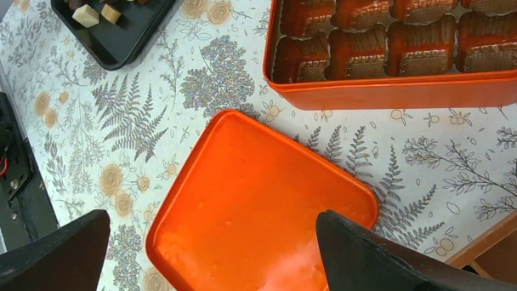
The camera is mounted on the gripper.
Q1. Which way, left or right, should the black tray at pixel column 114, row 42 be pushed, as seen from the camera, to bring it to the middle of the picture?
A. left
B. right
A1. B

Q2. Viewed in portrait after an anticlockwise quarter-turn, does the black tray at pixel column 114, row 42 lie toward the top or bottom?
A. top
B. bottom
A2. B

